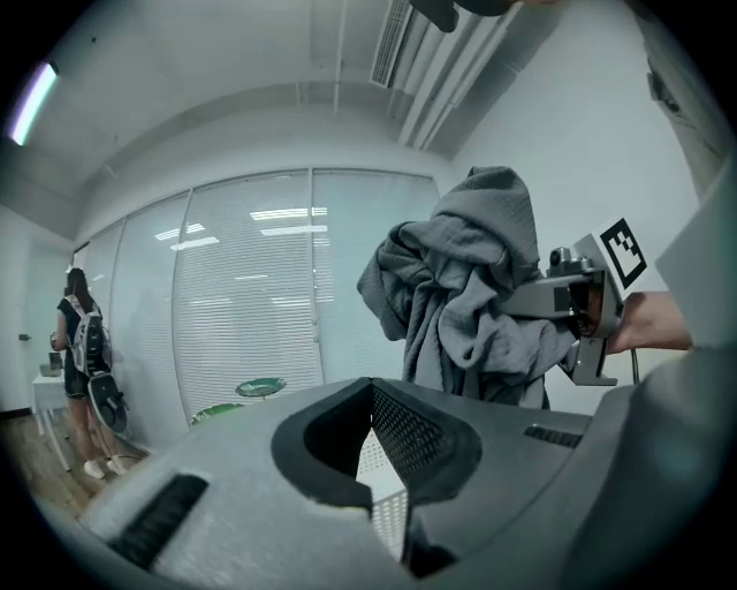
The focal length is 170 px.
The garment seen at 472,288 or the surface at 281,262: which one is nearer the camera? garment seen at 472,288
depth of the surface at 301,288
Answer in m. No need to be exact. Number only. 1.03
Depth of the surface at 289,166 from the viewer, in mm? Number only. 1106
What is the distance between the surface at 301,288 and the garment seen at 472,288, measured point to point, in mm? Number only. 1051
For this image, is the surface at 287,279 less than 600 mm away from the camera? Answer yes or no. no
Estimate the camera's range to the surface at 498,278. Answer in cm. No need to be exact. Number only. 10
